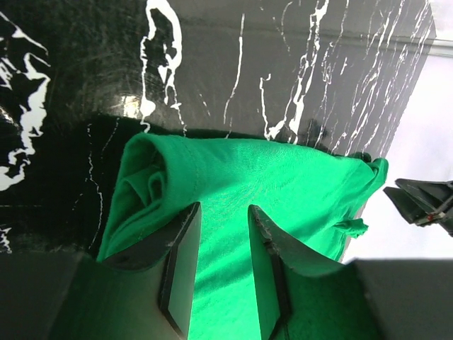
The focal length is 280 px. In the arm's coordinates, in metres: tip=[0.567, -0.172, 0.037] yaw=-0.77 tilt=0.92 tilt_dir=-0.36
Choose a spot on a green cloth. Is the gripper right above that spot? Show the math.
Green cloth: pixel (310, 190)
Where the gripper would land: (205, 198)
Error right in the image ~ 0.159 m
Error up in the image ~ -0.077 m (measured parallel to the ground, though from here the point appears above the landing spot)
Image right, in the arm's axes = (cos(yaw), sin(yaw)) = (cos(-0.77), sin(-0.77)) = (0.718, -0.696)
Image up, in the arm's axes = (-sin(yaw), cos(yaw)) = (0.696, 0.718)
Move = error right * image right + error up * image up = 0.159 * (0.718, -0.696) + (-0.077) * (0.696, 0.718) = (0.061, -0.166) m
New position = tip + move = (0.567, -0.172) + (0.061, -0.166) = (0.628, -0.338) m
Distance to move = sqrt(0.061**2 + (-0.166)**2) = 0.177 m
Lined up (within 0.02 m)? 0.177 >= 0.02, so no
